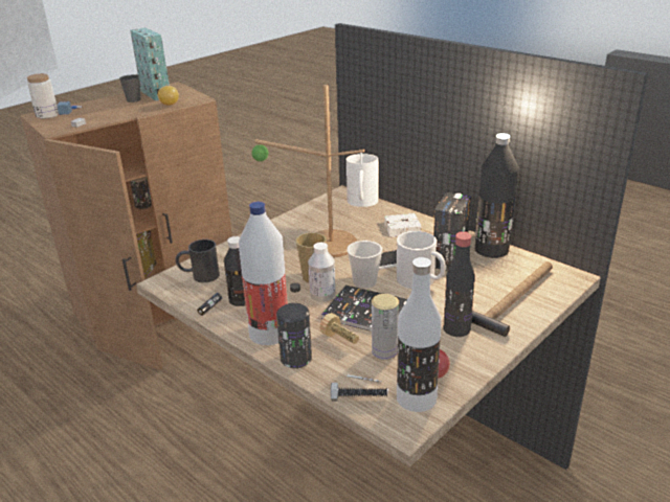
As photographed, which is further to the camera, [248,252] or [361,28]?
[361,28]

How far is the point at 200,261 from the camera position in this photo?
1638 millimetres

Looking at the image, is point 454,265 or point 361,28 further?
point 361,28

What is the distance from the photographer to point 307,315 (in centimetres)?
133.1

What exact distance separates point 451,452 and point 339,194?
848 millimetres

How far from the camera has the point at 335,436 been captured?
6.886 feet

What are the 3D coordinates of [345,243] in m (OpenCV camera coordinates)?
(0.029, -0.021, 1.792)

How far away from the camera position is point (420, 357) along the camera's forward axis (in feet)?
3.918

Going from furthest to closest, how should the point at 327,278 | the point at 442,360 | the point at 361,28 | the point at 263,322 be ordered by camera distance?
the point at 361,28 → the point at 327,278 → the point at 263,322 → the point at 442,360

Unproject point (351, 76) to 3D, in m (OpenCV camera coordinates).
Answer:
(0.046, -0.497, 1.938)

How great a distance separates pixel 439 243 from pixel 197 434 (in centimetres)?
102.0

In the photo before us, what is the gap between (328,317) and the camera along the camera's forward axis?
1448 millimetres

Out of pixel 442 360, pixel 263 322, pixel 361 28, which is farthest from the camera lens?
pixel 361 28

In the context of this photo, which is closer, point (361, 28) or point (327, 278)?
point (327, 278)

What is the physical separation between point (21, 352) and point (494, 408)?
5.595ft

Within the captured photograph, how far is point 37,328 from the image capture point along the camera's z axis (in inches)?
103.86

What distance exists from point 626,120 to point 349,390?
82.1cm

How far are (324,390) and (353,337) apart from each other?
0.143 meters

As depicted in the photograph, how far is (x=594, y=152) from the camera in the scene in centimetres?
152.6

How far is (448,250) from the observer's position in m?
1.655

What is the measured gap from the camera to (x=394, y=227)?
183.4 cm

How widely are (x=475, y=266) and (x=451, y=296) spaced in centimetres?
31.7

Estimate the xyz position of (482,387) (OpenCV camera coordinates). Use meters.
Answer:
(0.284, 0.264, 1.312)
